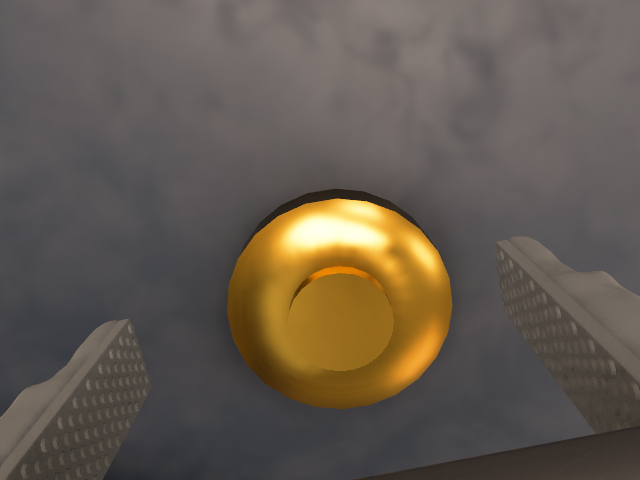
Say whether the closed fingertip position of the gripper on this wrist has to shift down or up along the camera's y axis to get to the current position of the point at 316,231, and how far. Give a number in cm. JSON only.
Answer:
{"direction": "up", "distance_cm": 2.6}

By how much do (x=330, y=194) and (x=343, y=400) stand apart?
0.09 m

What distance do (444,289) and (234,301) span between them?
3.26 inches

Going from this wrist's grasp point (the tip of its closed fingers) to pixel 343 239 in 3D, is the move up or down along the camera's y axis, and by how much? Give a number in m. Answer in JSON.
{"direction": "up", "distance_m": 0.023}

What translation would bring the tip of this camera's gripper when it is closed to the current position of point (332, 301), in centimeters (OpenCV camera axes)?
(0.5, 0.0, 4.3)

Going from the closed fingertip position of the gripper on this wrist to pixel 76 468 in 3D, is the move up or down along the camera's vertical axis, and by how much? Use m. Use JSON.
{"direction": "down", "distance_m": 0.028}

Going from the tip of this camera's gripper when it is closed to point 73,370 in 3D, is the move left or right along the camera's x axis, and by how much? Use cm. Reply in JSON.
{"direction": "left", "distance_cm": 6.1}

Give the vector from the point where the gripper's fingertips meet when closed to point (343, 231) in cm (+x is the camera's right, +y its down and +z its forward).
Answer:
(0.9, -2.6, 4.4)

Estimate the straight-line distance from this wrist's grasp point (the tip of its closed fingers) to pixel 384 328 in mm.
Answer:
54

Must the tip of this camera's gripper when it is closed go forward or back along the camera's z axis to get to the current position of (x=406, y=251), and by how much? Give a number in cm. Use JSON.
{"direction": "forward", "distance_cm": 4.7}

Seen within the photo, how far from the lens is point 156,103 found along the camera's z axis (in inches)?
9.49

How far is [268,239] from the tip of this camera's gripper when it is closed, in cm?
5.7

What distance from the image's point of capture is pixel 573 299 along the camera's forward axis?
130mm

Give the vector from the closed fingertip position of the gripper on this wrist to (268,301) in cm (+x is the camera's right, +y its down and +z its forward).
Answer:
(-1.9, 0.1, 5.2)

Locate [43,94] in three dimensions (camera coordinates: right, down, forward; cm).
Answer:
(-10.9, -5.7, 24.0)

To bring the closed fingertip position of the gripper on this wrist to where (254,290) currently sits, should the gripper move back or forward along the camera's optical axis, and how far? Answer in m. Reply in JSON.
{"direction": "forward", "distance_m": 0.050}

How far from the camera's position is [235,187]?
0.25 metres

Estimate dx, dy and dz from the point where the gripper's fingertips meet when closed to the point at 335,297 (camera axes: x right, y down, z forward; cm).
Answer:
(0.6, -0.2, 4.3)

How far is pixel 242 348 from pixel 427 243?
85 mm

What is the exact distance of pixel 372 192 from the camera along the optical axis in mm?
251
